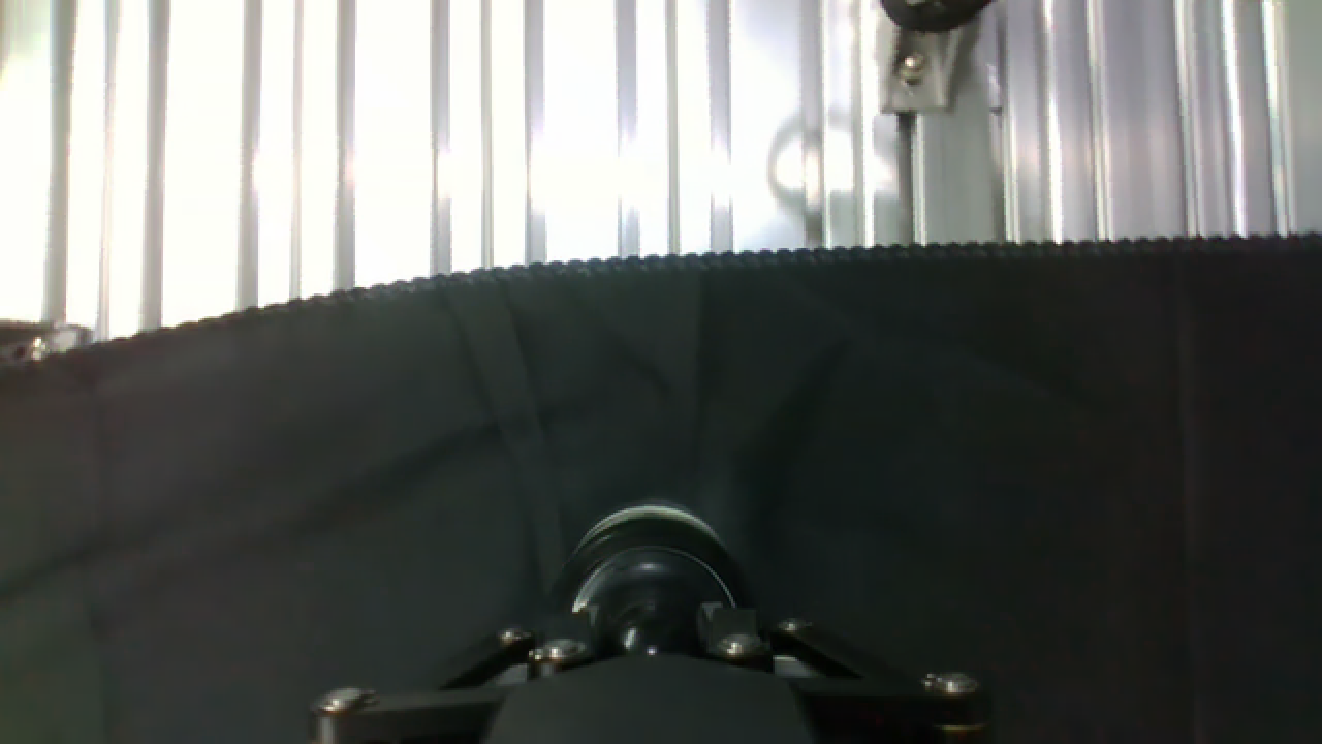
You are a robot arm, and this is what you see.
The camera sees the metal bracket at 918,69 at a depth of 15.7in.
